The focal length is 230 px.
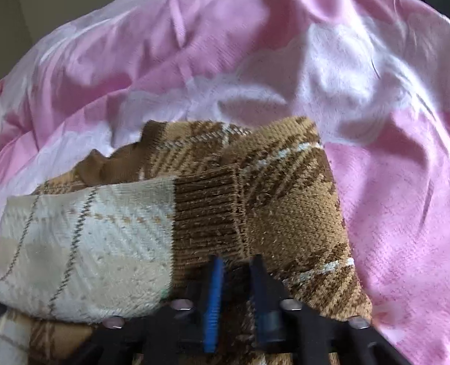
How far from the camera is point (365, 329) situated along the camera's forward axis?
5.7cm

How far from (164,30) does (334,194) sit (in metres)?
0.28

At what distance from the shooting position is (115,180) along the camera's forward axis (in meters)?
0.21

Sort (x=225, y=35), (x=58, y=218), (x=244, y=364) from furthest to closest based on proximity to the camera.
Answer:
(x=225, y=35)
(x=58, y=218)
(x=244, y=364)

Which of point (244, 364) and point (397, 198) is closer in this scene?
point (244, 364)

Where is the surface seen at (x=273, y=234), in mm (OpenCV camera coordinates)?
(27, 28, 120)

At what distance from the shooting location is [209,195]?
14.2 centimetres

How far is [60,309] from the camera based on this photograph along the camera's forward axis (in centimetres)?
10.7

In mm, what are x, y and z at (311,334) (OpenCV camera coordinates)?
(28, 50, 58)

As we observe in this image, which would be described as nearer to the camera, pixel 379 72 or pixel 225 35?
pixel 379 72

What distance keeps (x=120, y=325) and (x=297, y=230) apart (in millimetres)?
98

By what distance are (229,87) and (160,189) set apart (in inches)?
5.26

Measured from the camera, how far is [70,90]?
303mm

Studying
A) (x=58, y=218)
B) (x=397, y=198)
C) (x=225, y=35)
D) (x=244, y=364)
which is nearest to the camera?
(x=244, y=364)

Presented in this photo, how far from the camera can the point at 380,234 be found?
119 millimetres

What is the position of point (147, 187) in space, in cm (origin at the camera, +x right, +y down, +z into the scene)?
(-5.8, 0.3, 16.2)

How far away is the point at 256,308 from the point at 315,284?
0.128 ft

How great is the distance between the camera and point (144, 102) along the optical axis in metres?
0.24

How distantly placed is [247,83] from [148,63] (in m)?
0.14

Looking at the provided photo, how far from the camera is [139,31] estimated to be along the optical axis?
0.26 m

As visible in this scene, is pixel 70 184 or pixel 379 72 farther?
pixel 70 184

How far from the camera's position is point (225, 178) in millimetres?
145

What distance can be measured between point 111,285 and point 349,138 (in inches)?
8.45
